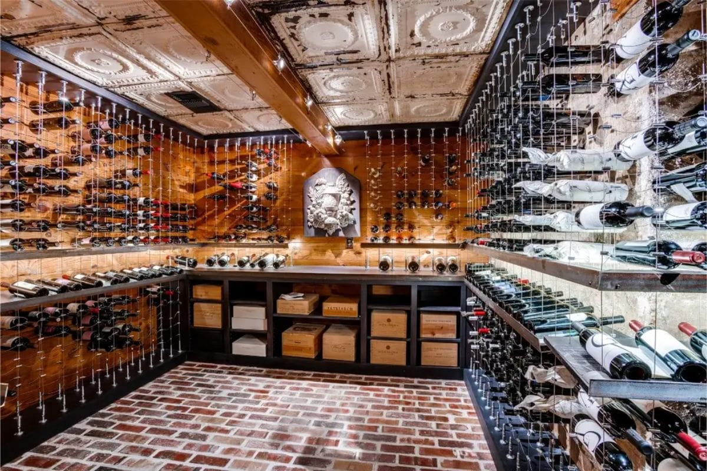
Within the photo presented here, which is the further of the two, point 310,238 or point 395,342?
point 310,238

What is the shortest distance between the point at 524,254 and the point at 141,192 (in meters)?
4.40

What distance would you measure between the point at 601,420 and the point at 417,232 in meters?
3.33

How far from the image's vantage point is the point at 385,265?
4.31 m

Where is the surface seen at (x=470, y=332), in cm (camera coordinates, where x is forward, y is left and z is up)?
(350, -122, -102)

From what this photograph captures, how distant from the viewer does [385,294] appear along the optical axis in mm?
4648

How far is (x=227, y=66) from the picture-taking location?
7.42ft

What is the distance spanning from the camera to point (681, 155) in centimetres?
118

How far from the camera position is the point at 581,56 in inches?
63.1

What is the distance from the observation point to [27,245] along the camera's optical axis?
9.67 feet

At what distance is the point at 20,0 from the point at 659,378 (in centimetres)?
376

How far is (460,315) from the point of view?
12.7ft

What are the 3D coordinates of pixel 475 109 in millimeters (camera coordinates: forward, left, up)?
(3514, -1280, 1317)

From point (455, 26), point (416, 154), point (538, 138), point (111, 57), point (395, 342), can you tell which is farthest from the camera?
point (416, 154)

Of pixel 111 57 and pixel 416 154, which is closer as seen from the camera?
pixel 111 57

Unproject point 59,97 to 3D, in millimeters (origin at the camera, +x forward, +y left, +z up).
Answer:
(3209, 2808, 1321)

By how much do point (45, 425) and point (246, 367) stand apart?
1.87 m

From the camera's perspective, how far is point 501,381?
2658 millimetres

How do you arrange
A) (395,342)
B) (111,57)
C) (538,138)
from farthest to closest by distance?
(395,342), (111,57), (538,138)

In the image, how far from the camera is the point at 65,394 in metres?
3.09

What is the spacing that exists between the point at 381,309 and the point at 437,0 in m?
3.08

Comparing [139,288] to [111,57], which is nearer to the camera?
[111,57]

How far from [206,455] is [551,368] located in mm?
2416
